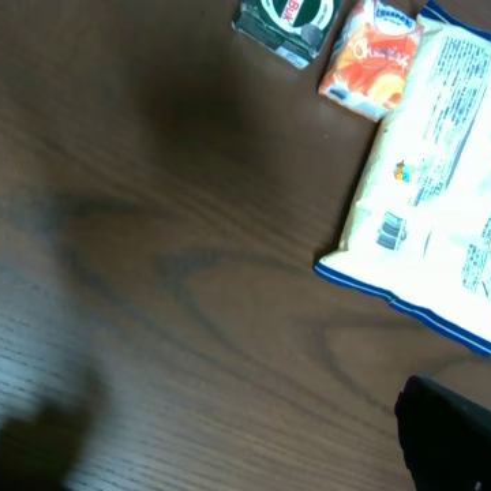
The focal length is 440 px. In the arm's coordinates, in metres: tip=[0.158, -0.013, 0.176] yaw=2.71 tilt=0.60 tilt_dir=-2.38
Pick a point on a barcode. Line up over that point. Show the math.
Barcode: at (390, 233)
Going straight down, the gripper lands at: (103, 327)
Offset right in the picture ≈ 0.185 m
Offset up in the picture ≈ 0.063 m
Picture right, in the arm's axes = (cos(yaw), sin(yaw)) = (cos(2.71), sin(2.71)) = (-0.908, 0.418)
Picture up, in the arm's axes = (-sin(yaw), cos(yaw)) = (-0.418, -0.908)
Move = offset right · picture right + offset up · picture up = 0.185 · (-0.908, 0.418) + 0.063 · (-0.418, -0.908) = (-0.194, 0.020) m
New position = tip + move = (0.158, -0.013) + (-0.194, 0.020) = (-0.036, 0.007) m
Distance to move = √((-0.194)² + 0.020²) = 0.195 m
Lined up before the move (within 0.02 m)? 0.195 ≥ 0.02, so no
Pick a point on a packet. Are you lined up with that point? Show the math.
Packet: at (378, 41)
Going straight down, the gripper lands at: (103, 327)
Offset right in the picture ≈ 0.178 m
Offset up in the picture ≈ 0.195 m
Picture right, in the arm's axes = (cos(yaw), sin(yaw)) = (cos(2.71), sin(2.71)) = (-0.908, 0.418)
Picture up, in the arm's axes = (-sin(yaw), cos(yaw)) = (-0.418, -0.908)
Move = offset right · picture right + offset up · picture up = 0.178 · (-0.908, 0.418) + 0.195 · (-0.418, -0.908) = (-0.243, -0.103) m
New position = tip + move = (0.158, -0.013) + (-0.243, -0.103) = (-0.085, -0.116) m
Distance to move = √((-0.243)² + (-0.103)²) = 0.264 m
Lined up (within 0.02 m)? 0.264 ≥ 0.02, so no
